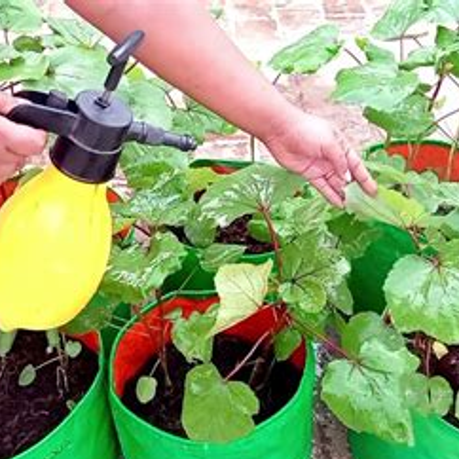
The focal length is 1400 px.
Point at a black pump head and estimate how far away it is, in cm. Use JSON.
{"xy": [93, 124], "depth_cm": 123.3}
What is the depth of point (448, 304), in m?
1.478
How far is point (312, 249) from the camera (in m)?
1.603
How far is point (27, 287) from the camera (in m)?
1.333
